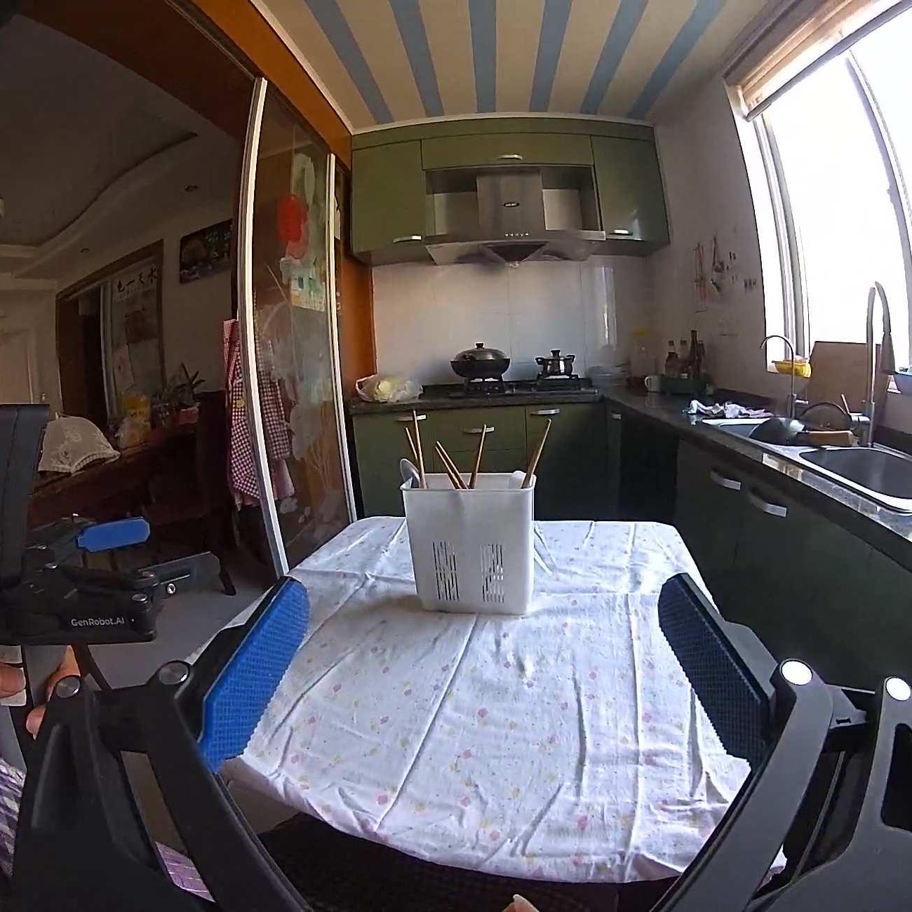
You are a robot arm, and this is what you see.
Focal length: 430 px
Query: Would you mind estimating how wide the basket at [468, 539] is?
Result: 14 centimetres
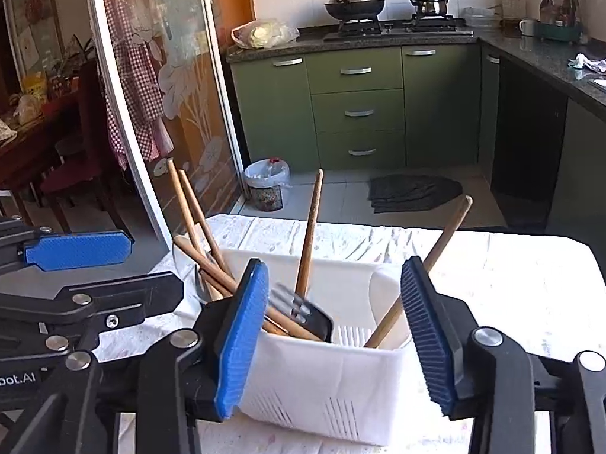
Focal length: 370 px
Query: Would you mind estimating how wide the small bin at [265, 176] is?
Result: 21 centimetres
